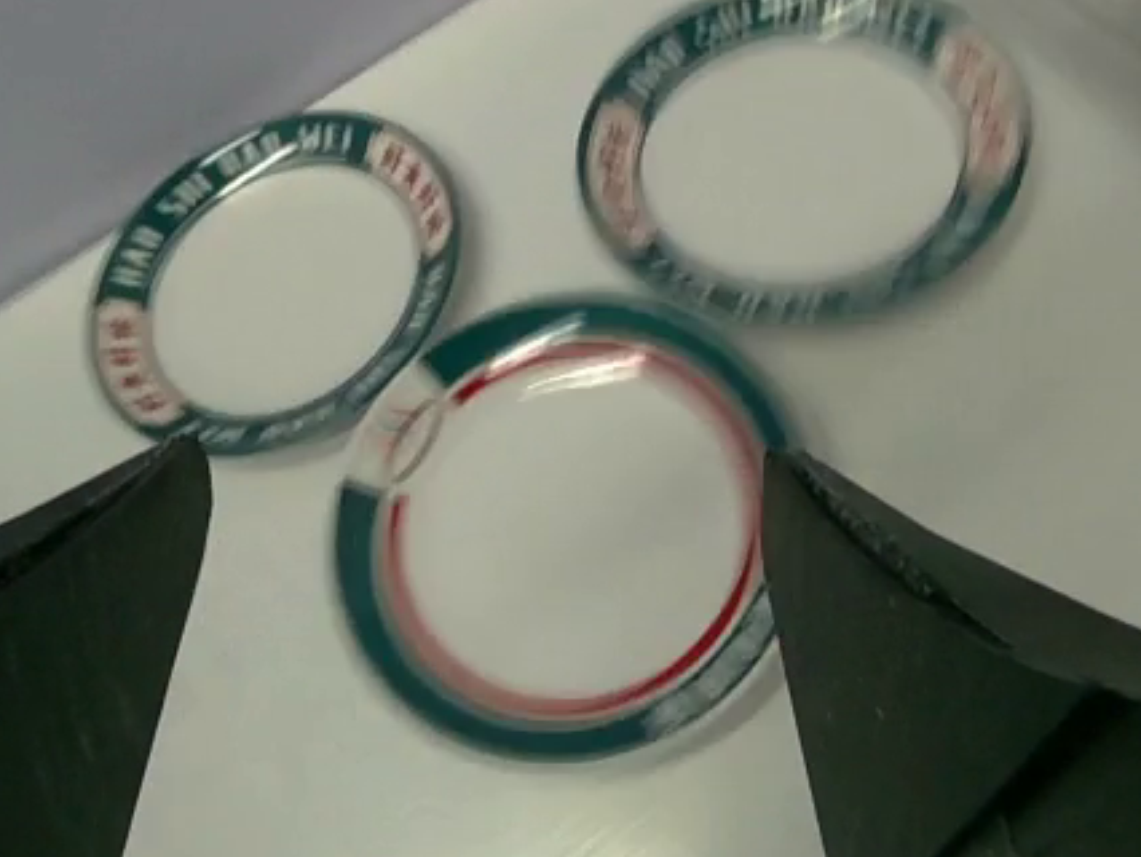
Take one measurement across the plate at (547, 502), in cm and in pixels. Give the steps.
Real size ≈ 19.5 cm
Edges: (536, 756), (580, 297)
Apparent size = √((580 - 536)² + (756 - 297)²) = 461 px
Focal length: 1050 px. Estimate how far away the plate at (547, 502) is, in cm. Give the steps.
Distance from the camera = focal length × real size / apparent size = 1050 × 19.5 / 461 = 44.4 cm
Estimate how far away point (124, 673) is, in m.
0.119
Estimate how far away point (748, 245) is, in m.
0.478
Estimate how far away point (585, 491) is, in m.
0.442
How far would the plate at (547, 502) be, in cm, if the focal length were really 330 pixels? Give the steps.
Distance from the camera = focal length × real size / apparent size = 330 × 19.5 / 461 = 14.0 cm
